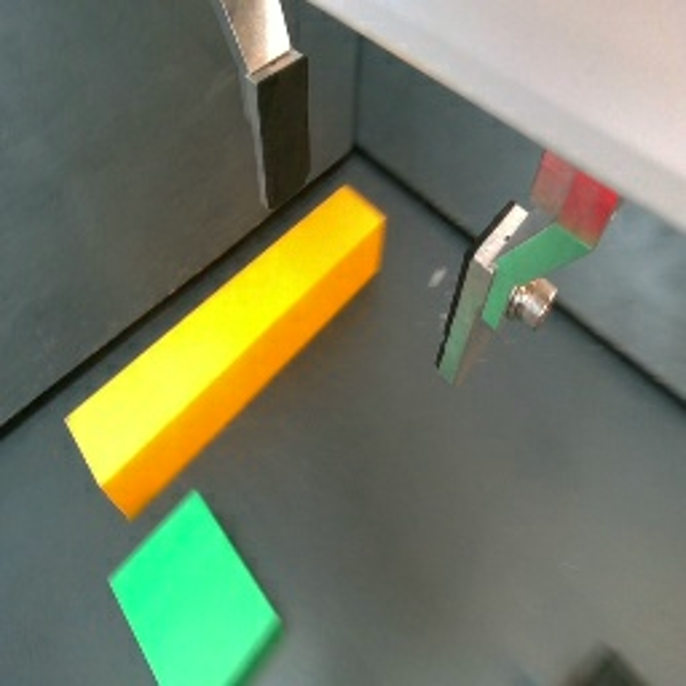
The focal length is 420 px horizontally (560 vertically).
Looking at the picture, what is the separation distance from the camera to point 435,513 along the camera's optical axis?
0.225 m

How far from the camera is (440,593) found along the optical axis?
20.6 cm

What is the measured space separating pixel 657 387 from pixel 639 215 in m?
0.083

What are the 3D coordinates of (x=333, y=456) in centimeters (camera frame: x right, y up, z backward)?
(-0.1, -4.7, -23.8)

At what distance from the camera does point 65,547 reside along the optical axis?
21.2 centimetres

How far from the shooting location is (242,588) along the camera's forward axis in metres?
0.177

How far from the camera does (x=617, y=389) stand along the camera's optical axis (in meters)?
0.263

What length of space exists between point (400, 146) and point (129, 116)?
20.2 centimetres

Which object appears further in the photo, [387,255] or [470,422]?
[387,255]

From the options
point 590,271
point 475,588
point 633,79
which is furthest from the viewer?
point 590,271

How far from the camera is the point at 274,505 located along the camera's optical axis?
0.738ft

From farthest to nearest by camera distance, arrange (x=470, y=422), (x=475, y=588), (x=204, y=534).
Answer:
(x=470, y=422) > (x=475, y=588) > (x=204, y=534)

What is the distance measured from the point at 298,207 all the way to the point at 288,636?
0.764 feet

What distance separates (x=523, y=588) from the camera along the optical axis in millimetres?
208

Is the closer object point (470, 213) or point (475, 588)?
point (475, 588)

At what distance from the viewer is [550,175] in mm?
94

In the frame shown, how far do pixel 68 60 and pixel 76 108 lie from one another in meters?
0.018

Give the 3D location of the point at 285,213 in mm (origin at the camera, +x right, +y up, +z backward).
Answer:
(-39, 79, -333)

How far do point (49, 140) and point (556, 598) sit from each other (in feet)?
1.052

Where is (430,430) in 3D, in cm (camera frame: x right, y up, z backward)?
(5.6, -3.7, -24.8)

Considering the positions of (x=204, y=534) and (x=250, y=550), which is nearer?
(x=204, y=534)

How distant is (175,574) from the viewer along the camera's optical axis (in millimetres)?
179
